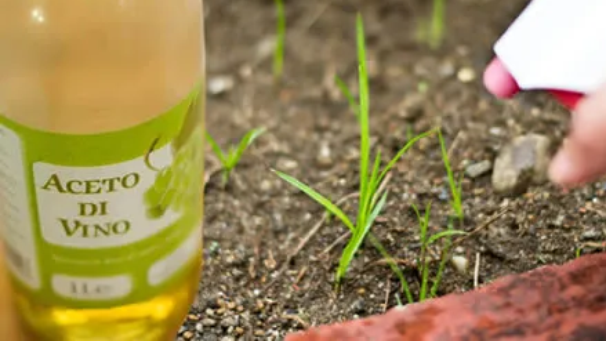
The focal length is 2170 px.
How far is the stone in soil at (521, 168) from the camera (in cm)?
102.2
